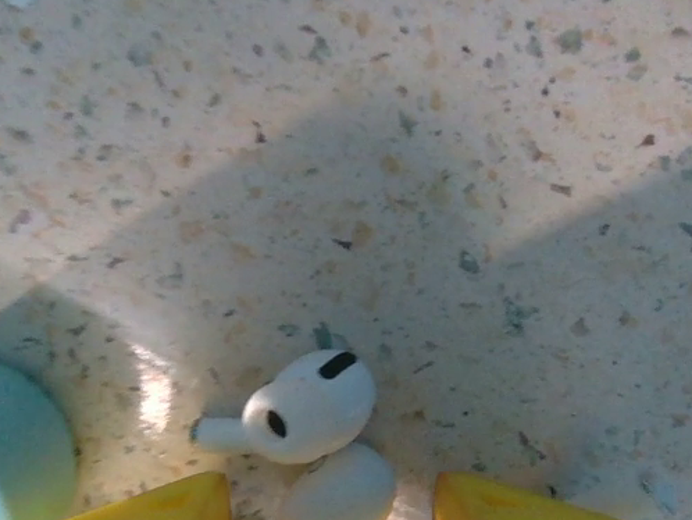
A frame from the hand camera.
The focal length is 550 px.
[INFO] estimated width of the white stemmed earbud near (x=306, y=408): 0.014 meters
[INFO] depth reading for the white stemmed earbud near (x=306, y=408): 0.081 meters
